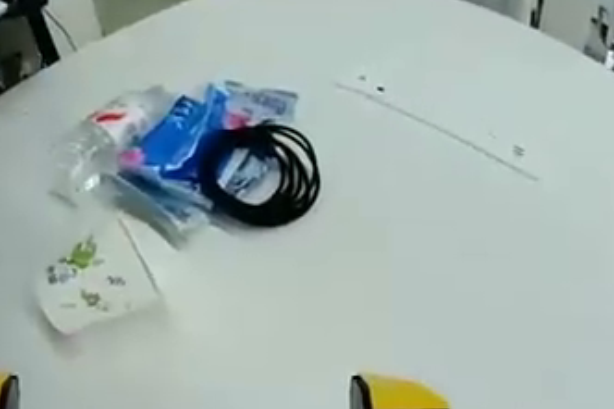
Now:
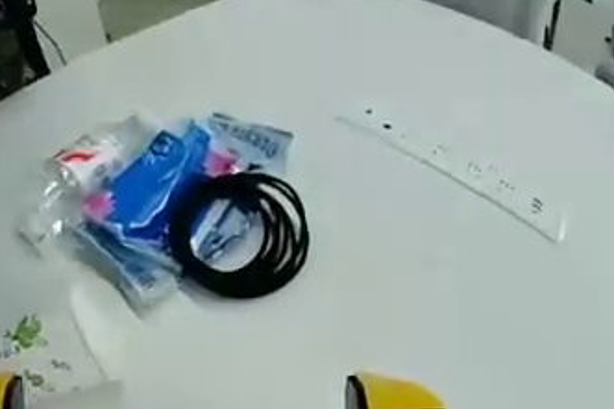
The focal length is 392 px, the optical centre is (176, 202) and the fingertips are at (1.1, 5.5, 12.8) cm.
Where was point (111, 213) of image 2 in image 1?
[146, 161]
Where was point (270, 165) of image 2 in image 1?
[281, 119]
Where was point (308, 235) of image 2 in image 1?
[319, 175]
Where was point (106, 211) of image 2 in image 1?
[140, 161]
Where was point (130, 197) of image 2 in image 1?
[160, 149]
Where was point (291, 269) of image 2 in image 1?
[307, 201]
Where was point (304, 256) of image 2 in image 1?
[316, 191]
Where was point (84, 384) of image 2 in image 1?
[136, 301]
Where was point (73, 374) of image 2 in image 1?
[127, 290]
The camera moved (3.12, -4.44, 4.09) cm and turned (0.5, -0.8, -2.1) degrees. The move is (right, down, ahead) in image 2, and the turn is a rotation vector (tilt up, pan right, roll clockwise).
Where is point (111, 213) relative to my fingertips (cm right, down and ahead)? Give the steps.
Match in image 1: (146, 161)
Lens distortion: small
Without the rotation = (146, 161) rotated by (-0.5, 0.8, 2.1) degrees = (153, 164)
Parallax in y = 164 − 213 = -49 px
Pixels from centre = 164 − 202 = -38 px
Depth = (focal length × move down − pixels from centre × move ahead) ÷ parallax = (392 × (-4.44) − (-38) × 4.09) ÷ (-49) = (-1740.48 − (-155.42)) ÷ (-49) = -1585.06 ÷ (-49) = 32.3 cm
Right of the camera = (x − centre x) × depth ÷ focal length = (111 − 176) × 32.3 ÷ 392 = -5.4 cm
Down from the camera = (y − centre y) × depth ÷ focal length = (213 − 202) × 32.3 ÷ 392 = 0.9 cm
From the fingertips = (right, down, depth) − fingertips = (-5.4, 0.9, 32.3) − (1.1, 5.5, 12.8) = (-6.5, -4.6, 19.5) cm
Between the fingers? no
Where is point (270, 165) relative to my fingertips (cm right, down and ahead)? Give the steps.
Match in image 1: (281, 119)
Lens distortion: small
Without the rotation = (281, 119) rotated by (-0.5, 0.8, 2.1) degrees = (290, 126)
Parallax in y = 126 − 165 = -39 px
Pixels from centre = 126 − 202 = -76 px
Depth = (focal length × move down − pixels from centre × move ahead) ÷ parallax = (392 × (-4.44) − (-76) × 4.09) ÷ (-39) = (-1740.48 − (-310.84)) ÷ (-39) = -1429.64 ÷ (-39) = 36.7 cm
Right of the camera ≈ 9.0 cm
Down from the camera ≈ -3.5 cm
From the fingertips = (right, down, depth) − fingertips = (9.0, -3.5, 36.7) − (1.1, 5.5, 12.8) = (7.9, -9.0, 23.9) cm
Between the fingers? no
